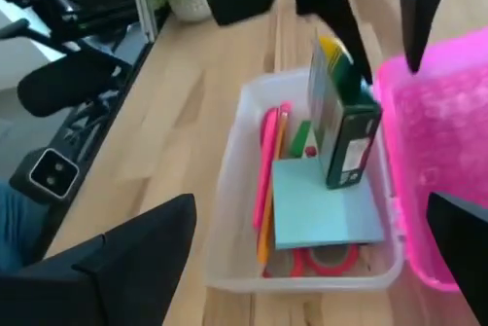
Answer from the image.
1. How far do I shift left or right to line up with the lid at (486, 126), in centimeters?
right: 15.5 cm
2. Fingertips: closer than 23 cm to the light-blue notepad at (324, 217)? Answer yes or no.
yes
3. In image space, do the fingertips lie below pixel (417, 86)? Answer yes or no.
yes
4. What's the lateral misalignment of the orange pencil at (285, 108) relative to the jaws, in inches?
left: 0.5 in
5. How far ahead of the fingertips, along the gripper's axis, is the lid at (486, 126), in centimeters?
approx. 15.5 cm
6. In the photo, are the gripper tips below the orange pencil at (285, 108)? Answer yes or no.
yes
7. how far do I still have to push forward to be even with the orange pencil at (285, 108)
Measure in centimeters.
approx. 23.6 cm
